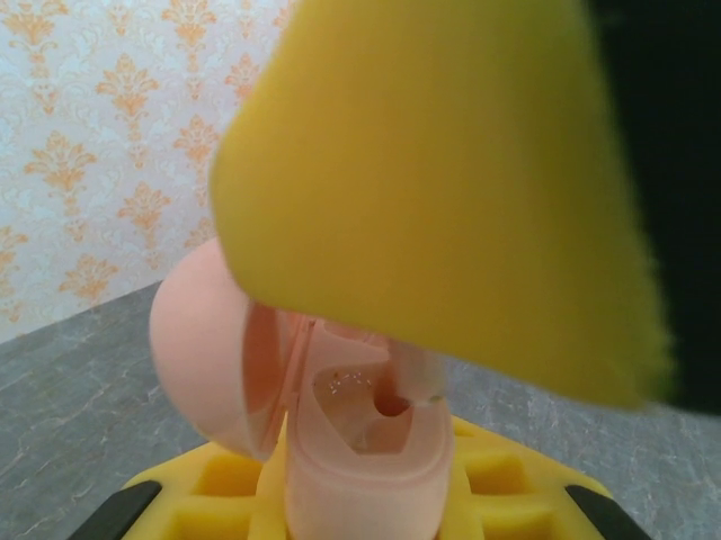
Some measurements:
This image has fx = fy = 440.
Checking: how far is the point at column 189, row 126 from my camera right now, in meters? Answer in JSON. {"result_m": 0.488}
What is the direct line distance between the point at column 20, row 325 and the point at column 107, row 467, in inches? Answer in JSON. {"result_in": 7.8}
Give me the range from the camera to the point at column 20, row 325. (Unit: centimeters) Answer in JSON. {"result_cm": 42.7}
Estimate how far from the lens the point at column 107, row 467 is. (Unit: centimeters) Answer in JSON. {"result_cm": 32.6}
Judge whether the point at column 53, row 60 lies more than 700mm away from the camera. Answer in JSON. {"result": false}
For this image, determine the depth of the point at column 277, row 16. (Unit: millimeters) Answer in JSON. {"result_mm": 518}
